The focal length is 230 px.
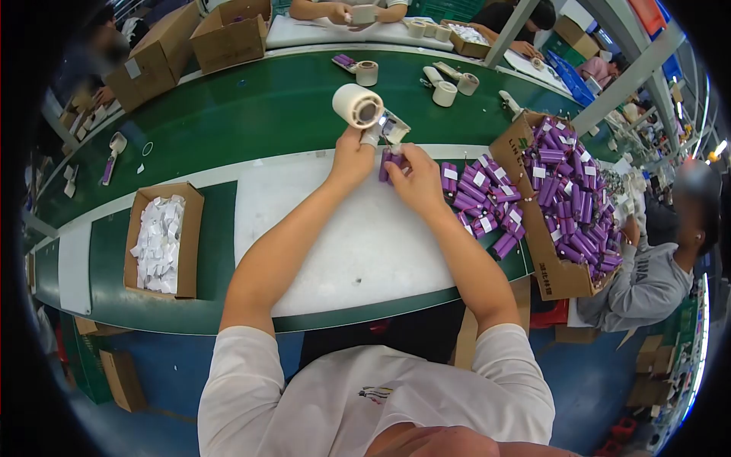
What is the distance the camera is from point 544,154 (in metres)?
0.389

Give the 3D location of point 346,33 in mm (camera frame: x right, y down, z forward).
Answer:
(-105, -590, 531)

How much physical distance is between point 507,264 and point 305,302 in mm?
427

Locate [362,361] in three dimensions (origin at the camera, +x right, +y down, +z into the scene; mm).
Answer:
(-32, 243, 368)

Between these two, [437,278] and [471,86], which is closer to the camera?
[437,278]

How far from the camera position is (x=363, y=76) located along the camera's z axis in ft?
1.655

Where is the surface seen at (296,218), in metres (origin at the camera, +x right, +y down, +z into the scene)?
(-0.124, -0.012, 0.331)

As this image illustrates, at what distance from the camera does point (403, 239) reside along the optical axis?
42.8cm

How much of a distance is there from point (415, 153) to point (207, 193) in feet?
1.344

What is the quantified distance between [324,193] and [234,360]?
0.839 feet

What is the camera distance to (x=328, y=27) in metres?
0.537

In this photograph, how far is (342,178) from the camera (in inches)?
13.26

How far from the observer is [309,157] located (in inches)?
17.07

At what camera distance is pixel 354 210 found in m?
0.427

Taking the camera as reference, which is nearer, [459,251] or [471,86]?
[459,251]

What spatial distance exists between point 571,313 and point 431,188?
3.377 feet

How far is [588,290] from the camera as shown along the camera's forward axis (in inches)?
12.18

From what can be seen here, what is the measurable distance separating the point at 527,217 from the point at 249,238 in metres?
0.581

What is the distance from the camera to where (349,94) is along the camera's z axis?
275 mm

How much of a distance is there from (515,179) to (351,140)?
37.5cm
